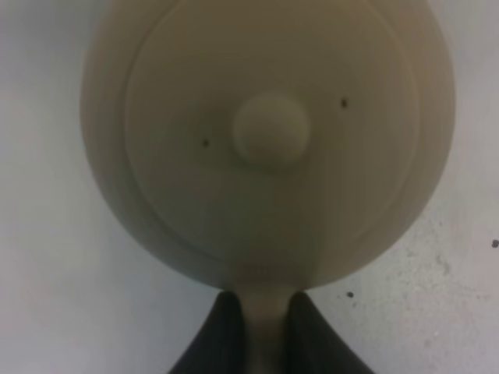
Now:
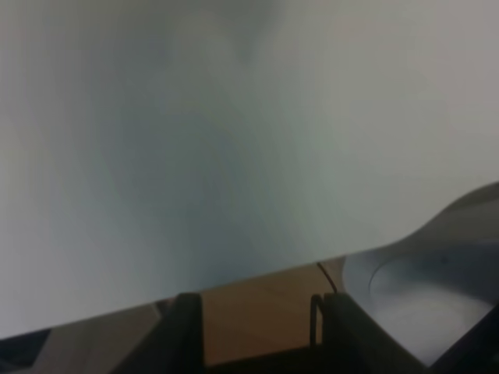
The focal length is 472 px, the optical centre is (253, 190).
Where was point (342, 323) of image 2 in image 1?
on the gripper
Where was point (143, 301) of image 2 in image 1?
out of view
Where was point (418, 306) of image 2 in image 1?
out of view
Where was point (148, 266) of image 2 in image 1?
out of view
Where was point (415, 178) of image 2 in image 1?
out of view
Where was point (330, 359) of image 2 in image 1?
on the gripper
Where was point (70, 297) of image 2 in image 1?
out of view
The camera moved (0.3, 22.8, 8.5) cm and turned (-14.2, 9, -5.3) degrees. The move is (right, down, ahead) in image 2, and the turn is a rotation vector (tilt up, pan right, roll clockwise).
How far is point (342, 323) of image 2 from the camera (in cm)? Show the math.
Same point in image 1: it moves with the camera, so can't triangulate
Depth ~ 10.0 cm
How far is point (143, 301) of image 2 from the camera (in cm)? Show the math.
Same point in image 1: out of view, so can't triangulate
Depth ~ 30.3 cm
